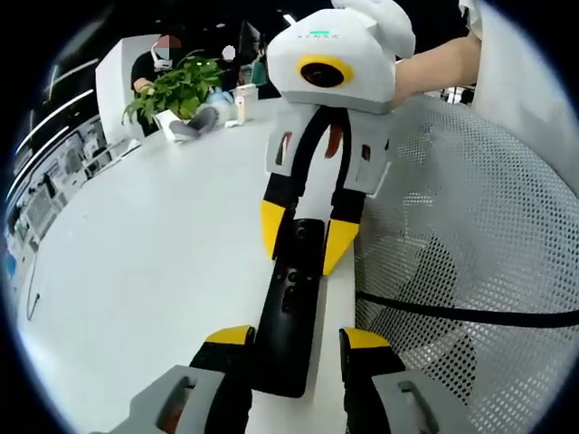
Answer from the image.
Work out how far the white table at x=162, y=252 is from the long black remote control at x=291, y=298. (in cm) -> Around 15.8 cm
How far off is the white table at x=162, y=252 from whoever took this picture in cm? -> Around 17.4 cm
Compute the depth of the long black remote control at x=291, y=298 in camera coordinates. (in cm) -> Around 12.8 cm
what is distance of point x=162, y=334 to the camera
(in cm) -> Around 11.3 cm
